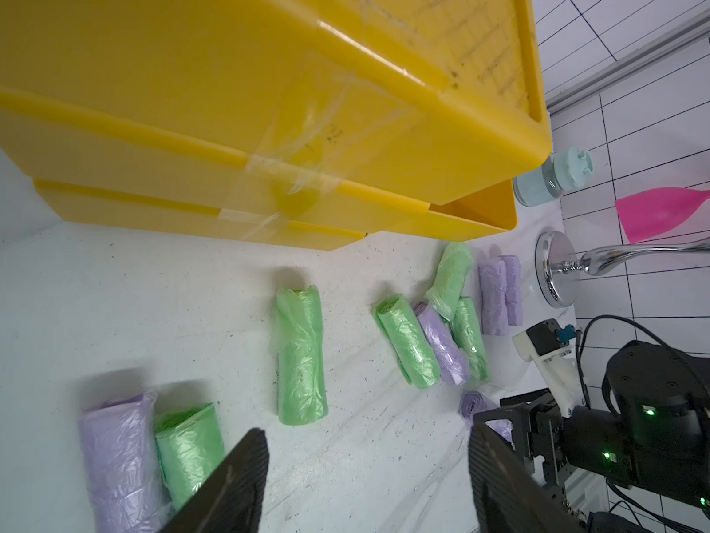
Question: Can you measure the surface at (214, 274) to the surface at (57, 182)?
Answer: 4.7 inches.

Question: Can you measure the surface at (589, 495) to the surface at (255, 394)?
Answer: 27.4 inches.

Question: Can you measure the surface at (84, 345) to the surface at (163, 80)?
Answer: 8.0 inches.

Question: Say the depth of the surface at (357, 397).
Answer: 12.5 inches.

